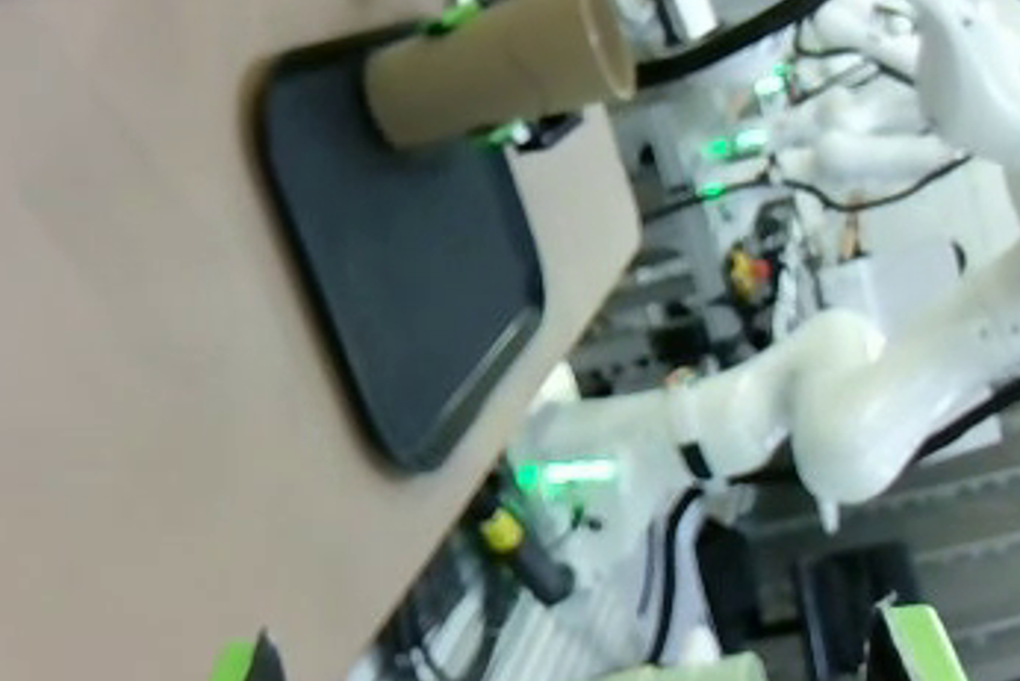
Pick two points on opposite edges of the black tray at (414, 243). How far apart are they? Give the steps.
Actual span: about 26.1 cm
Edge pixels: (340, 41), (476, 412)
Apparent span = sqrt((476 - 340)^2 + (412 - 41)^2) = 395 px
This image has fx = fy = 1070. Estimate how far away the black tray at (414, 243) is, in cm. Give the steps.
Distance from the camera = focal length * actual span / apparent span = 1070 * 26.1 / 395 = 70.7 cm
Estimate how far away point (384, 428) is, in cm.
59.6
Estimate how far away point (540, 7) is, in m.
0.618
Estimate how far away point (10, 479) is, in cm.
36.7
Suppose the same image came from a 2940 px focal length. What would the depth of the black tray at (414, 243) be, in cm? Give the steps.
Distance from the camera = focal length * actual span / apparent span = 2940 * 26.1 / 395 = 194.3 cm
